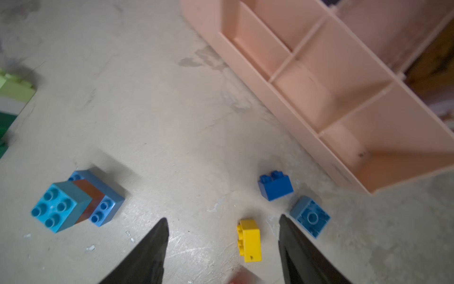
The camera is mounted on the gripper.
> Along the gripper's forward direction, how far do the fingertips have left to the dark blue brick near x=275, y=187? (Unit: inches) Format: JSON
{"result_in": 3.3}
> How far are you from the paler blue brick near x=310, y=216? Measure from the fingertips. (Unit: inches) Format: JSON
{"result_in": 6.1}
> From this vantage point, how far off is the yellow brick near x=249, y=241? (Unit: inches) Format: JSON
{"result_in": 7.1}
> What is the two-direction offset between the gripper axis and the yellow brick near x=249, y=241? (Unit: inches) Format: JSON Count right and up as positive.
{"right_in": 1.1, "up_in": -3.4}
> Align with the dark blue brick near x=275, y=187: left or right? Format: JSON
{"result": "right"}
